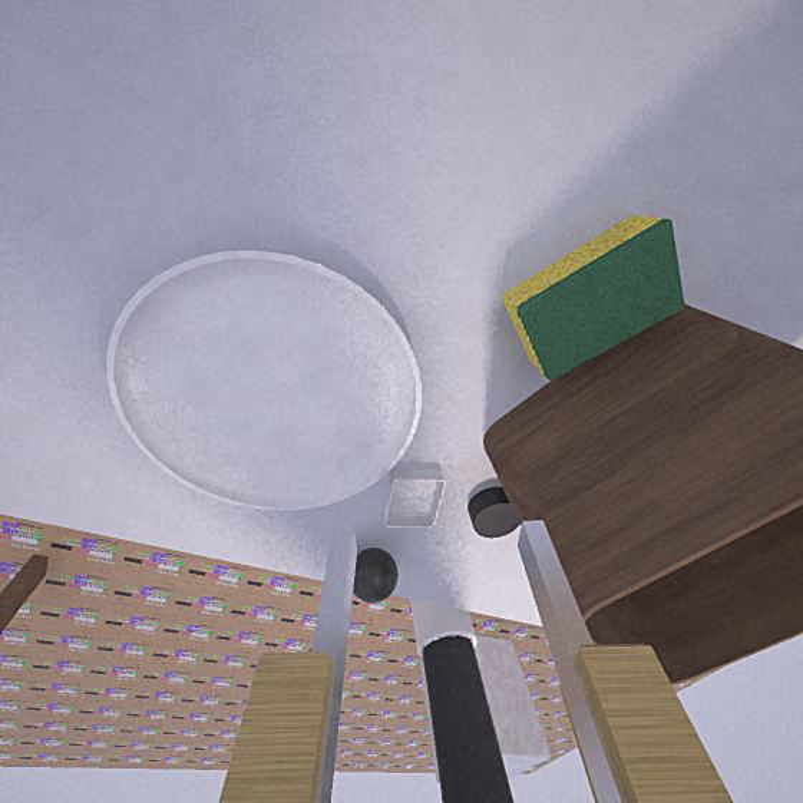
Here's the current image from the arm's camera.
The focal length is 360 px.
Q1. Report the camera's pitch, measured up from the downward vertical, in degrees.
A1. 32

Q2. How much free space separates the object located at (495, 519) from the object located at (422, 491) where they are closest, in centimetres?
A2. 3.9

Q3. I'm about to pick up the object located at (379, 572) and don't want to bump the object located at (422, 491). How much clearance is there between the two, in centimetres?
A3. 3.8

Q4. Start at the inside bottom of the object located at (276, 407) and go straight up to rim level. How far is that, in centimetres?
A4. 1.5

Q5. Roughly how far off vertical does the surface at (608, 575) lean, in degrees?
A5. 0

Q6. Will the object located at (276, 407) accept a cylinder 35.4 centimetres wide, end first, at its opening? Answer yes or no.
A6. no

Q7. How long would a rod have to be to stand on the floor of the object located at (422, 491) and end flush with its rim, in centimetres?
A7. 1.4

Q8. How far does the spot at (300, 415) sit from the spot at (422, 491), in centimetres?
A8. 15.5

